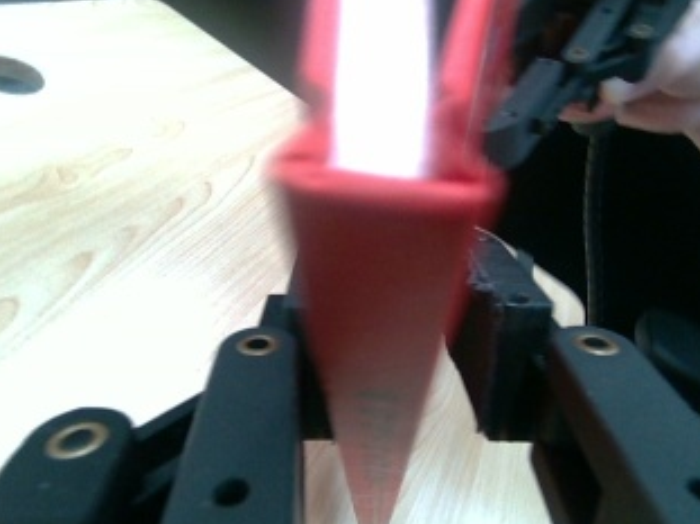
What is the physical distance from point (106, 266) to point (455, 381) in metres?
0.249

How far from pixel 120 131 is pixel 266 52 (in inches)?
11.72

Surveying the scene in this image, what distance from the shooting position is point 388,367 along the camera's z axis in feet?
0.276

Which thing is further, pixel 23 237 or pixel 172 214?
pixel 172 214

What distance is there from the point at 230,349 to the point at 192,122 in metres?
0.397

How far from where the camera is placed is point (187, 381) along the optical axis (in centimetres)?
26.5

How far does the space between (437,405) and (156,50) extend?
16.74 inches

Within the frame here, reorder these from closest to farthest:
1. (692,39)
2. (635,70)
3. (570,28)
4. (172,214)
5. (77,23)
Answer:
(635,70) < (570,28) < (692,39) < (172,214) < (77,23)

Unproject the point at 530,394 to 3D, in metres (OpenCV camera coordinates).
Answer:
(0.031, 0.023, 0.084)

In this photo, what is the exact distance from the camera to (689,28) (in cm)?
25.8

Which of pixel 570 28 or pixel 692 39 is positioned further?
pixel 692 39

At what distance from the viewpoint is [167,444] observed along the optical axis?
0.070m

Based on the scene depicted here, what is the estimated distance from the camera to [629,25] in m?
0.191

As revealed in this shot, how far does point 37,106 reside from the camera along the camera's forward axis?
0.352m

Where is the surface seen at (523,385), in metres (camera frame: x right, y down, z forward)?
(0.030, 0.021, 0.084)

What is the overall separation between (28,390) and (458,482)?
0.795 ft

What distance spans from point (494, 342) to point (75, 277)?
0.864 ft

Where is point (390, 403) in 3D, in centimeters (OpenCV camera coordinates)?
(0.7, 2.6, 9.1)

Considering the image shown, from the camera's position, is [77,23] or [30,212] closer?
[30,212]

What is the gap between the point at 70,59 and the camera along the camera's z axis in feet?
1.342

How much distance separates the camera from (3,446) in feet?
0.673

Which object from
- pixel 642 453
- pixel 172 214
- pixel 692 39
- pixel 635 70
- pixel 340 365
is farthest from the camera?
pixel 172 214

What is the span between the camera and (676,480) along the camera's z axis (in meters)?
0.050
